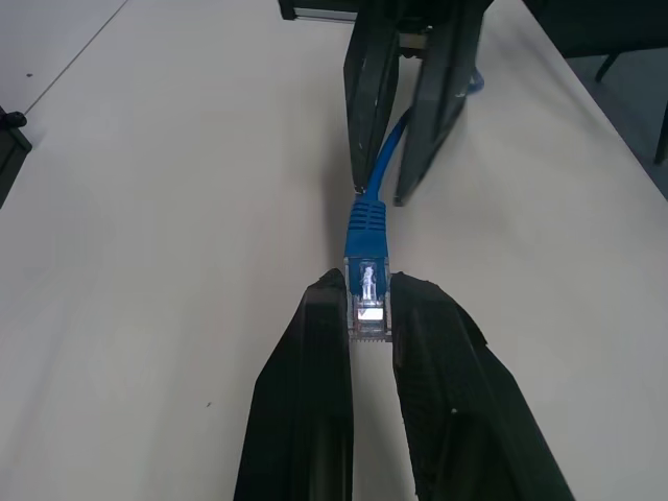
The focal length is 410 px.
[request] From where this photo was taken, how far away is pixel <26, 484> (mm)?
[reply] Looks like 136 millimeters.
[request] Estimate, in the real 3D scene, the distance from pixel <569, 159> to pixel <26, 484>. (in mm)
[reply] Just about 266 millimeters.
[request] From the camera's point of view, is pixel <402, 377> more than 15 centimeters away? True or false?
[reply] False.
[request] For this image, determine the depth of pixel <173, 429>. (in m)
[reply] About 0.143 meters.
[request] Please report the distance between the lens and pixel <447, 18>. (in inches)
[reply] Its depth is about 4.8 inches.
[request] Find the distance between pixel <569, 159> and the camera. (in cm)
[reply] About 20.9 centimeters.
